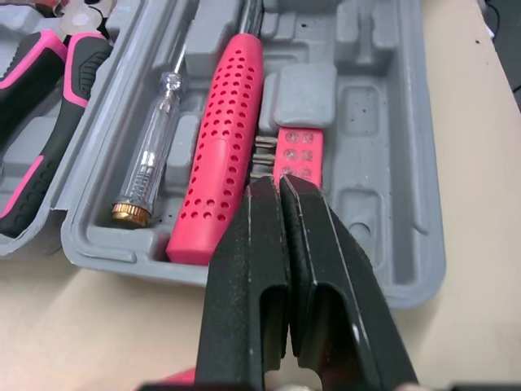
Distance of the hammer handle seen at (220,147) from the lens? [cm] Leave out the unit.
11.5
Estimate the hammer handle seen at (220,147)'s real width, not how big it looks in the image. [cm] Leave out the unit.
2.1
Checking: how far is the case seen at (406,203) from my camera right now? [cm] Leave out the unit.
10.2
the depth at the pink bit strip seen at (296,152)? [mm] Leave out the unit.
113
